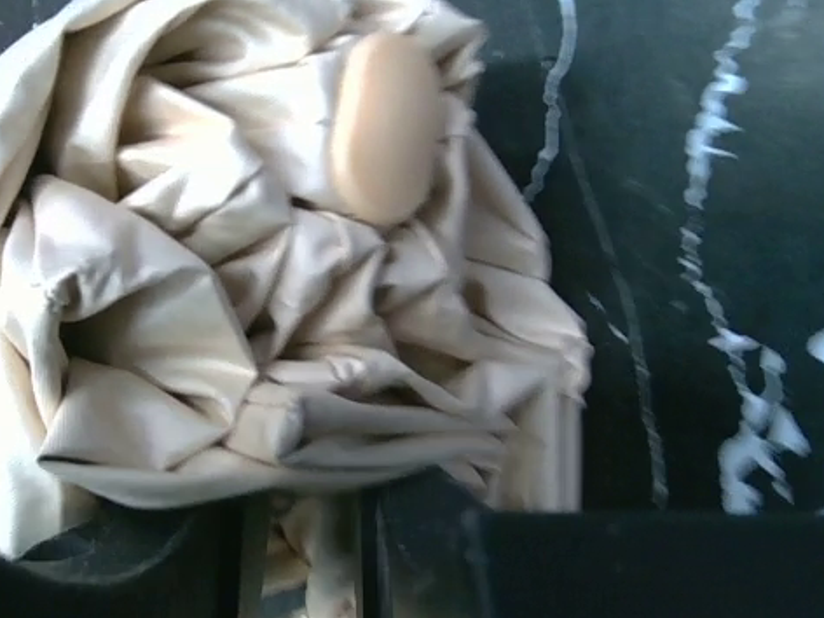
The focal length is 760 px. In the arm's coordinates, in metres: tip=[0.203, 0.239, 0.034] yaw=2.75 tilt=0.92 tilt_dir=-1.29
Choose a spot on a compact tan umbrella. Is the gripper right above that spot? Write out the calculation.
Compact tan umbrella: pixel (220, 304)
Where the gripper would land: (308, 411)
Gap right in the image ≈ 0.030 m, ignoring height (the point only appears left of the landing spot because of the viewpoint)
Gap up in the image ≈ 0.031 m
Image right, in the arm's axes = (cos(yaw), sin(yaw)) = (cos(2.75), sin(2.75)) = (-0.924, 0.382)
Image up, in the arm's axes = (-sin(yaw), cos(yaw)) = (-0.382, -0.924)
Move = gap right × image right + gap up × image up = 0.030 × (-0.924, 0.382) + 0.031 × (-0.382, -0.924) = (-0.040, -0.017) m
New position = tip + move = (0.203, 0.239) + (-0.040, -0.017) = (0.163, 0.222) m
Distance to move = √((-0.040)² + (-0.017)²) = 0.043 m
Lined up (within 0.02 m)? 0.043 ≥ 0.02, so no
